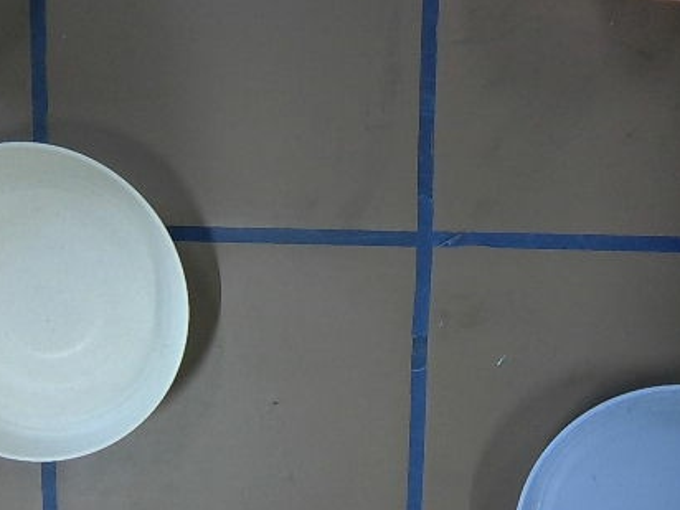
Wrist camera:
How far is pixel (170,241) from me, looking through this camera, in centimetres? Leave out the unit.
47.2
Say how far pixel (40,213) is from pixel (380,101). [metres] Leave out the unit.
0.227
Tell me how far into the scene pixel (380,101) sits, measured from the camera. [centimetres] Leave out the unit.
48.3
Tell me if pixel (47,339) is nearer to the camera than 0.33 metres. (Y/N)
N
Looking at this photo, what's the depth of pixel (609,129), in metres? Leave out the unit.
0.474
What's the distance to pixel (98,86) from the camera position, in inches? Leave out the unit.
19.5
